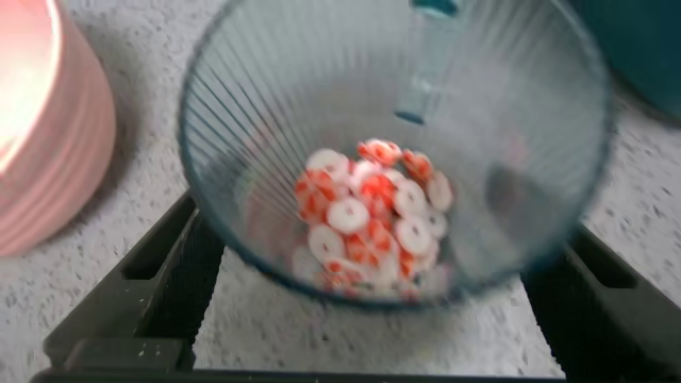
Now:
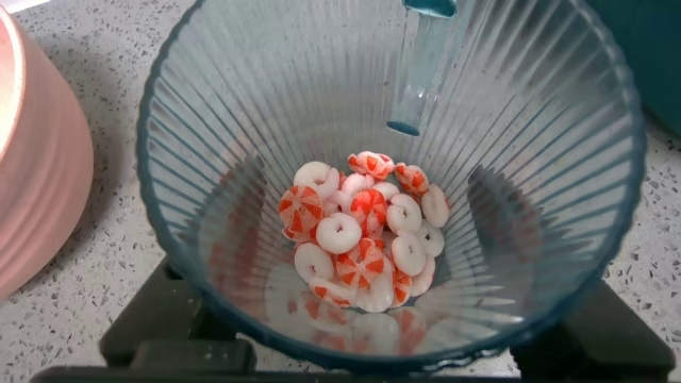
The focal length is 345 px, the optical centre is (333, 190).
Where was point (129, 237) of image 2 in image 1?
[147, 196]
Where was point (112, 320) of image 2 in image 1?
hidden
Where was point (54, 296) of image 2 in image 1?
[80, 247]
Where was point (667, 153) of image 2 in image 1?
[644, 121]
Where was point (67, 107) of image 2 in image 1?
[94, 71]
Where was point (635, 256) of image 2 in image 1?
[609, 213]
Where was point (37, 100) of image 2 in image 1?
[71, 61]
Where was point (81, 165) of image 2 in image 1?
[106, 125]
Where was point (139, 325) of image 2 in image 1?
on the gripper
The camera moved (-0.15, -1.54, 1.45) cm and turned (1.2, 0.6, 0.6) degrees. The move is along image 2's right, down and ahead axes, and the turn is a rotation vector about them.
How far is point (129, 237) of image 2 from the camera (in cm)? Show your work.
Same point in image 1: (147, 196)
Lens distortion: small
Without the rotation = (147, 196) rotated by (-1.2, -0.6, -0.6) degrees = (142, 205)
Shift in y = 205 - 237 = -32 px
Pixels from centre = 205 - 190 = 15 px
Depth = (focal length · move down - pixels from centre · move ahead) / shift = (345 · (-1.54) - 15 · 1.45) / (-32) = (-531.3 - 21.75) / (-32) = -553.05 / (-32) = 17.3 cm
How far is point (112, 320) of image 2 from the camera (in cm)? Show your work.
Same point in image 1: hidden, so can't triangulate
Estimated depth ≈ 15.7 cm
